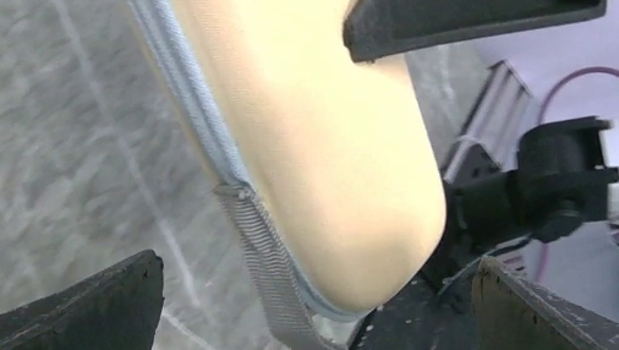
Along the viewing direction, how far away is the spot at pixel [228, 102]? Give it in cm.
14.3

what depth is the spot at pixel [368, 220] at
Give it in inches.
6.3

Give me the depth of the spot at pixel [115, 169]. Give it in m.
0.328

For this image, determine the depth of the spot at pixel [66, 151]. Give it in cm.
31.5

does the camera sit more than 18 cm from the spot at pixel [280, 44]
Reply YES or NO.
NO.

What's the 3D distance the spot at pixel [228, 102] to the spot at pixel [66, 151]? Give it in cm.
20.9

